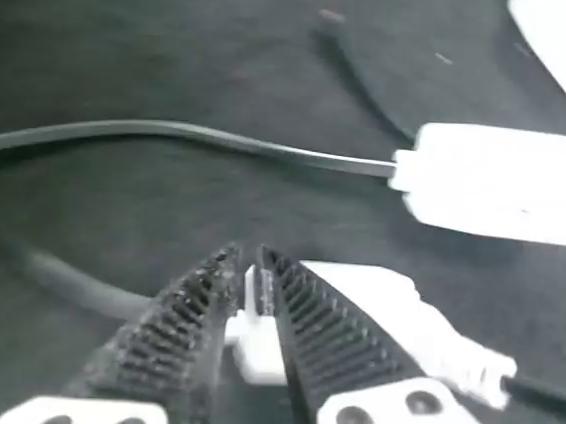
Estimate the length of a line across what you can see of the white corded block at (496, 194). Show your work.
Actual size ≈ 3.1 cm
Endpoints: (491, 235), (505, 128)
Size in the image = √((505 − 491)² + (235 − 128)²) = 108 px
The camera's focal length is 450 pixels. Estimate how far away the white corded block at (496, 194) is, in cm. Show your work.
Depth = focal length × actual size / size in the image = 450 × 3.1 / 108 = 12.9 cm
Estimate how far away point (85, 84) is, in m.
0.13
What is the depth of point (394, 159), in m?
0.14
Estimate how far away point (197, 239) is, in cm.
14.1
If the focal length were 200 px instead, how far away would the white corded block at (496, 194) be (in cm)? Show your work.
Depth = focal length × actual size / size in the image = 200 × 3.1 / 108 = 5.7 cm
